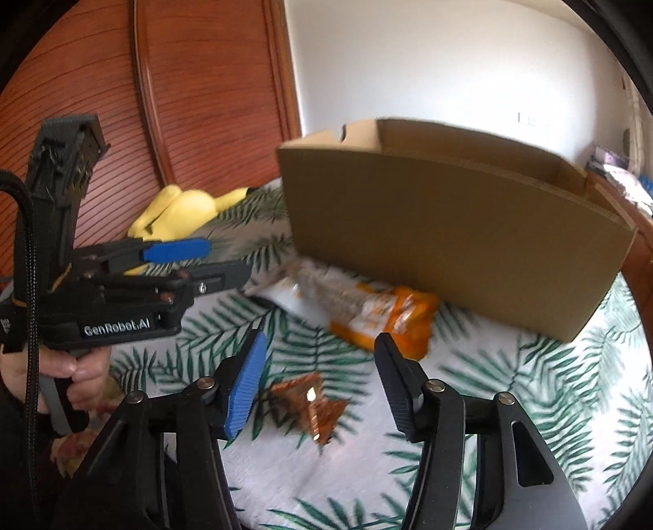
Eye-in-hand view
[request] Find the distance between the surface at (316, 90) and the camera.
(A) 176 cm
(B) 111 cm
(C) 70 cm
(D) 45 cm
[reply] A
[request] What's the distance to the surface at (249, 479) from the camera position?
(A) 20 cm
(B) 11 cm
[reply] B
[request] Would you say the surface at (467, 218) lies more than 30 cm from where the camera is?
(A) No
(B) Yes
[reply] A
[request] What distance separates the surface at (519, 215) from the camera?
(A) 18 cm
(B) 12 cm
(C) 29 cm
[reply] B
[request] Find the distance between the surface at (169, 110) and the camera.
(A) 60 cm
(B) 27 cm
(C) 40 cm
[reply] A
